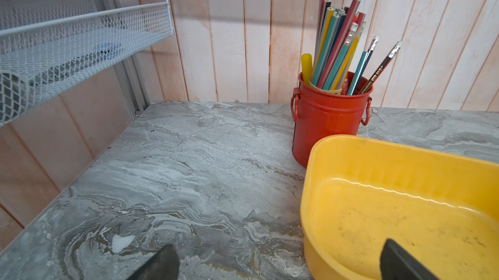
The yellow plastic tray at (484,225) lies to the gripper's right.
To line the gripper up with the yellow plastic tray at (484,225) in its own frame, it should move 23 centimeters to the right and 11 centimeters down.
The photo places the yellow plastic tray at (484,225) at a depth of 23 centimeters.
